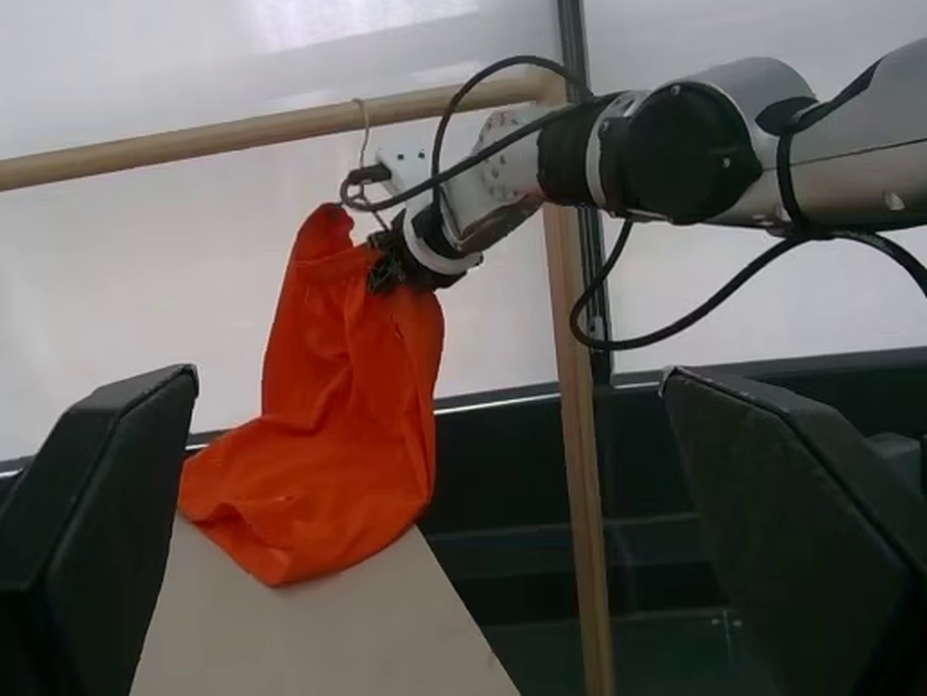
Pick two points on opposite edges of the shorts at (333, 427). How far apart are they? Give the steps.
Physical size ≈ 25.9 cm
Edges: (259, 580), (403, 285)
Size in pixels = sqrt((403 - 259)^2 + (580 - 285)^2) = 328 px
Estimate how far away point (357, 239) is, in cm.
63.9
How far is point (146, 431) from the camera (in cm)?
8.4
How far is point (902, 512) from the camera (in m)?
0.067
